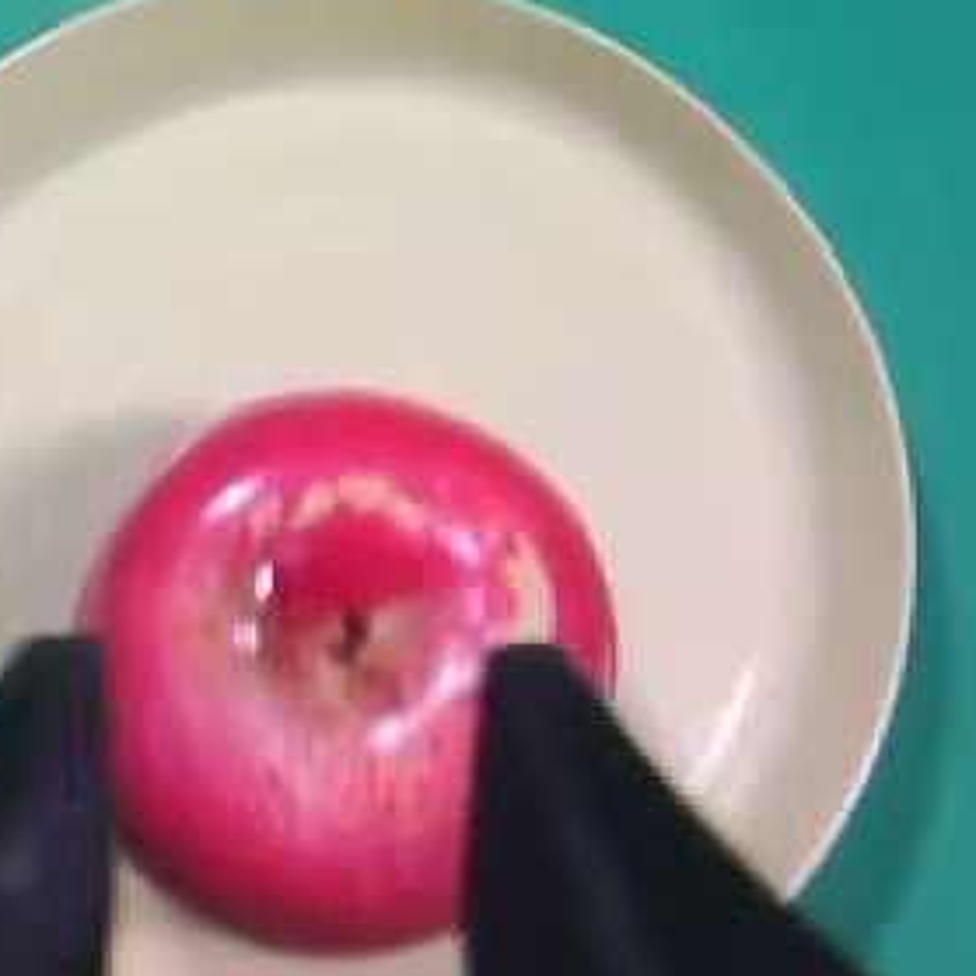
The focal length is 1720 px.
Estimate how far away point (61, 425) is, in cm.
29.1
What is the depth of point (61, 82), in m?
0.295
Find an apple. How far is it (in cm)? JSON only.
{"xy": [302, 596], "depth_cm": 21.9}
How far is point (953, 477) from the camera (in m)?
0.296
